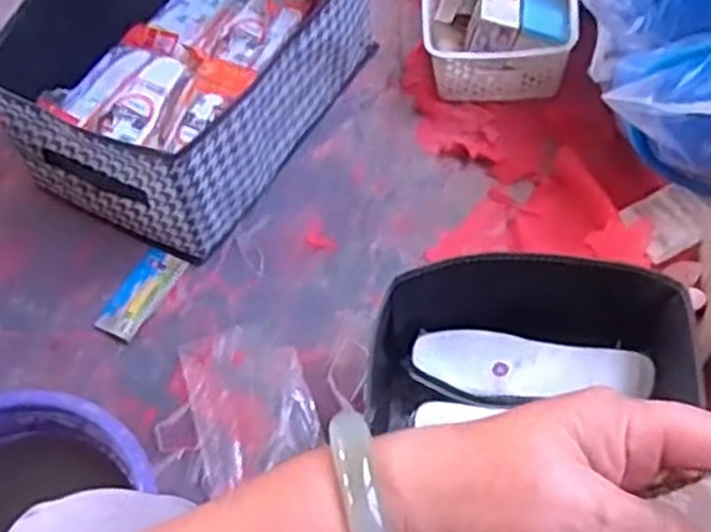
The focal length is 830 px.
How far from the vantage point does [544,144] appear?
1.081 metres

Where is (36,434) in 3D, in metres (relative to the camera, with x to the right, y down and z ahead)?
(-0.319, 0.170, 0.830)

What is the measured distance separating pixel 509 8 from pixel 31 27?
23.38 inches

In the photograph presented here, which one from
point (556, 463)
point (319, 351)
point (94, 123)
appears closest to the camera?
point (556, 463)

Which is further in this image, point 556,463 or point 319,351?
point 319,351

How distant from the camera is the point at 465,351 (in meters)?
0.832

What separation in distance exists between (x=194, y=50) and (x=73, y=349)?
43.2 centimetres

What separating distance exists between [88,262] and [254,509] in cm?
83.0

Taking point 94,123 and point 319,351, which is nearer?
point 319,351

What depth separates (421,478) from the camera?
0.273 m

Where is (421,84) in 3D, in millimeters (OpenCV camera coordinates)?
(91, -246, 1158)

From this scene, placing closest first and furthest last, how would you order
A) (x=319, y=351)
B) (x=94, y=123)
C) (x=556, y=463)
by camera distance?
(x=556, y=463), (x=319, y=351), (x=94, y=123)

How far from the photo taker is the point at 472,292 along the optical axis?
0.802 m

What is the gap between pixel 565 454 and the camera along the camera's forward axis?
0.266 metres

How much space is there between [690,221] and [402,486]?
83.7 centimetres

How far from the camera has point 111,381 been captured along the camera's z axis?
0.937 meters

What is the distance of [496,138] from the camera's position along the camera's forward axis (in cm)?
110.0

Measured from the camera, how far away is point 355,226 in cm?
103.8

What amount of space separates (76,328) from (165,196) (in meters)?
0.203

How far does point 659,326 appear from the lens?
78.2 centimetres

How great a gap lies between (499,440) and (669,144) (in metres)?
0.753

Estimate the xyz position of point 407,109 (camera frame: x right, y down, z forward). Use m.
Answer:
(0.071, -0.209, 1.136)
